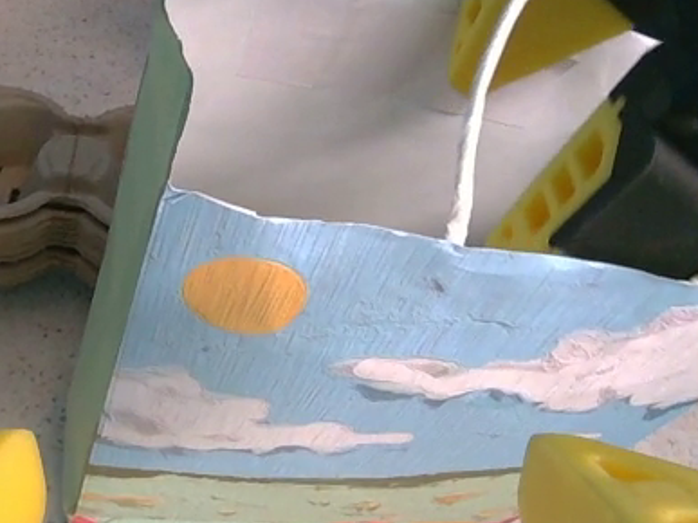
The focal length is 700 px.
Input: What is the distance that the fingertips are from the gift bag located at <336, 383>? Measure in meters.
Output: approx. 0.108m
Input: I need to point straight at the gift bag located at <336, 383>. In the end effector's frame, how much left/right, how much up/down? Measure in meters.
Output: 0.016m to the right, 0.061m down
